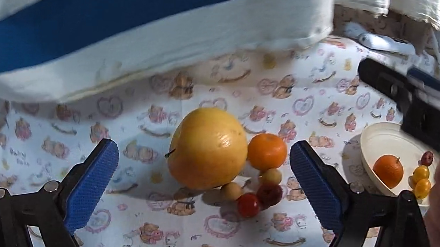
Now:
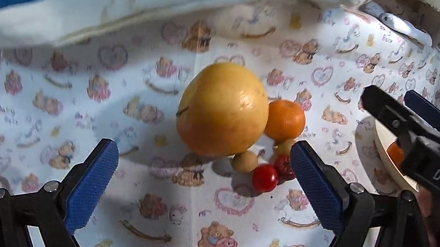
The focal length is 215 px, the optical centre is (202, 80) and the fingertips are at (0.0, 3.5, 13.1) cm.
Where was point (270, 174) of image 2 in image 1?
[253, 201]
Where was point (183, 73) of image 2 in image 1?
[173, 118]
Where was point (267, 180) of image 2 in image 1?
[250, 207]
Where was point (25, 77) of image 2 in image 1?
[33, 125]
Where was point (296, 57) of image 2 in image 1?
[275, 93]
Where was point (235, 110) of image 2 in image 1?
[214, 149]
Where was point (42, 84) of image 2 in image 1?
[49, 131]
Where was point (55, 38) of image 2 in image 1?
[59, 97]
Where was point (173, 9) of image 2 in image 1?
[154, 69]
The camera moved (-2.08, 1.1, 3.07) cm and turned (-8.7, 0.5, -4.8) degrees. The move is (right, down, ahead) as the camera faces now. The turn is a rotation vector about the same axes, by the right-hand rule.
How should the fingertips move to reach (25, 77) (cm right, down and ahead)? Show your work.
Match in image 1: (33, 125)
Lens distortion: too large to triangulate
Depth ≈ 20.9 cm
Right of the camera ≈ -23.0 cm
Down from the camera ≈ -0.3 cm
Offset = (right, down, depth) − fingertips = (-23.0, -0.3, 20.9) − (0.0, 3.5, 13.1) = (-23.0, -3.8, 7.8) cm
Between the fingers? no
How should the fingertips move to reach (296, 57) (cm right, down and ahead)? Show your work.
Match in image 1: (275, 93)
Lens distortion: too large to triangulate
Depth ≈ 24.2 cm
Right of the camera ≈ 11.4 cm
Down from the camera ≈ -2.7 cm
Offset = (right, down, depth) − fingertips = (11.4, -2.7, 24.2) − (0.0, 3.5, 13.1) = (11.4, -6.2, 11.1) cm
Between the fingers? no
